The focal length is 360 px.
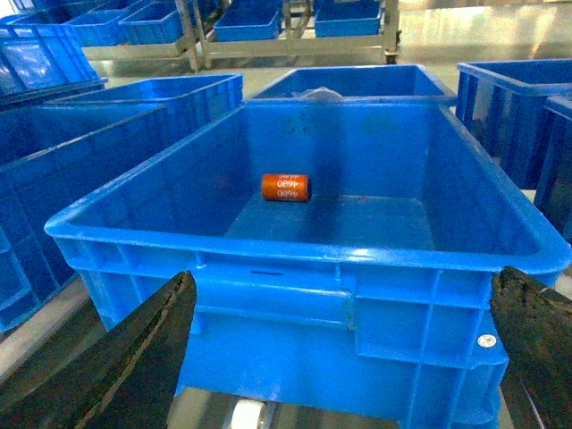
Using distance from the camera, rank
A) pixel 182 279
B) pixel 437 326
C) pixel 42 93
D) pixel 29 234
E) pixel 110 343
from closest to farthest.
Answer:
pixel 110 343, pixel 182 279, pixel 437 326, pixel 29 234, pixel 42 93

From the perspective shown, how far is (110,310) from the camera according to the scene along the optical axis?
0.850 ft

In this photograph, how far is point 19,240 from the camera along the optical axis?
1.247ft

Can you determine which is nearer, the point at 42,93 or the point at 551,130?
the point at 551,130

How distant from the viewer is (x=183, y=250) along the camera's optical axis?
21.5cm

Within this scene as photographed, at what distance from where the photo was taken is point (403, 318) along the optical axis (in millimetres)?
206

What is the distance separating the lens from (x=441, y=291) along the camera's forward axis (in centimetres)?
19.2

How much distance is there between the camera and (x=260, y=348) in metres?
0.25

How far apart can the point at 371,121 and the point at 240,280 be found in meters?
0.43

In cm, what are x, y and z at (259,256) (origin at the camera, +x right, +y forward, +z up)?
(-1.7, 19.6, -1.9)

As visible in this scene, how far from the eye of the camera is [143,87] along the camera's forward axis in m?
1.05

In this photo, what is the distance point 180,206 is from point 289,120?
0.27m

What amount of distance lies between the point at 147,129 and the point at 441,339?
1.818 feet

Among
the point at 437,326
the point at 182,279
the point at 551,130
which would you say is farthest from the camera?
the point at 551,130

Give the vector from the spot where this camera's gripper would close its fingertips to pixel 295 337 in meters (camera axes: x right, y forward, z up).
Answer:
(-0.006, 0.131, -0.052)

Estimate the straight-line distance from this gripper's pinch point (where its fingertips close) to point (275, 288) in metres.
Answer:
0.10

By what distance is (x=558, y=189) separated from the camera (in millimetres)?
501

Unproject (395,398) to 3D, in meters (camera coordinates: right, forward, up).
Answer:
(0.072, 0.245, -0.122)

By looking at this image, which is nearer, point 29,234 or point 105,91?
point 29,234

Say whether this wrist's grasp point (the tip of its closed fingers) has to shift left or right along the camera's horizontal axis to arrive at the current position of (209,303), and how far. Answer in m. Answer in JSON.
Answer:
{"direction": "left", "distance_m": 0.058}

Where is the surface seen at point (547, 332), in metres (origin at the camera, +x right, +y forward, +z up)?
(0.056, 0.078, -0.024)

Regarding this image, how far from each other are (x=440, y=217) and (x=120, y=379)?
44.7cm

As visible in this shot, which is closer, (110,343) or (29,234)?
(110,343)

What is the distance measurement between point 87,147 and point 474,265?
1.544 ft

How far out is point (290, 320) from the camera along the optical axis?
206mm

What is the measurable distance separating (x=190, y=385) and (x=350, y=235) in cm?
30.6

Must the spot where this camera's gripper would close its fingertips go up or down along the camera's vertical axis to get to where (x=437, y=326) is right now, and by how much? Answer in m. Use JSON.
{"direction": "down", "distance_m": 0.037}
